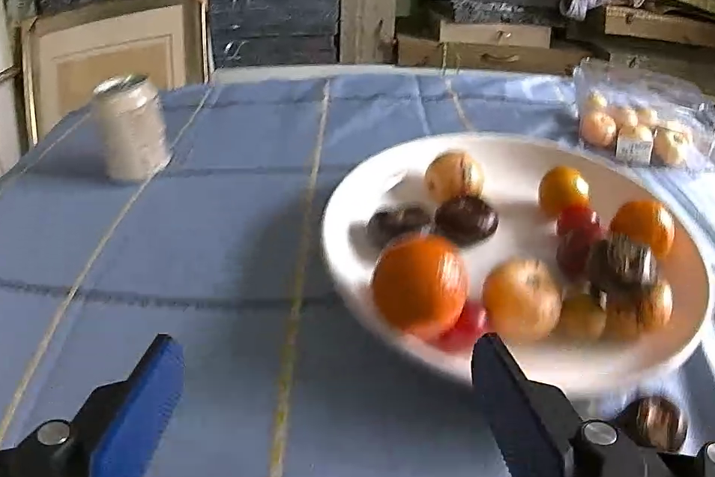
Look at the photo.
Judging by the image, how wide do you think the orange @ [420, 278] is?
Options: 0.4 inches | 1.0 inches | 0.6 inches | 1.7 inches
1.7 inches
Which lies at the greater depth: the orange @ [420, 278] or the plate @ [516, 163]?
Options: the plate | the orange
the plate
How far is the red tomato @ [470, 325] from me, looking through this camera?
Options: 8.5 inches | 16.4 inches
8.5 inches
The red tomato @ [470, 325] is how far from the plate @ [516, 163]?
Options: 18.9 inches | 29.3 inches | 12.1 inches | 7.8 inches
7.8 inches
